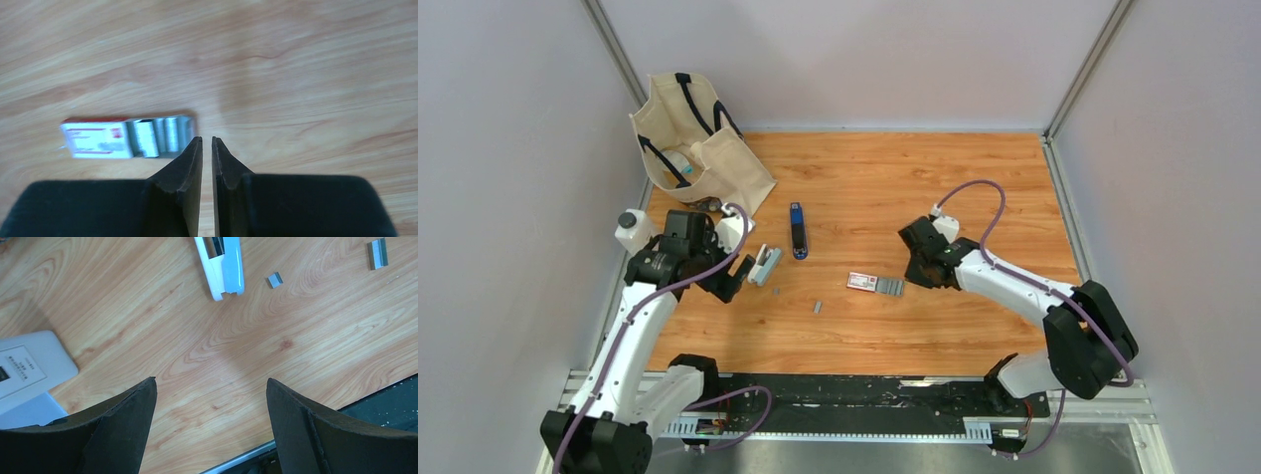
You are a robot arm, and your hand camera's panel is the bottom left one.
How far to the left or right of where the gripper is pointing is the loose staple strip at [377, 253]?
Right 17.4 cm

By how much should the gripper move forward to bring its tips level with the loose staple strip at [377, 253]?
14.3 cm

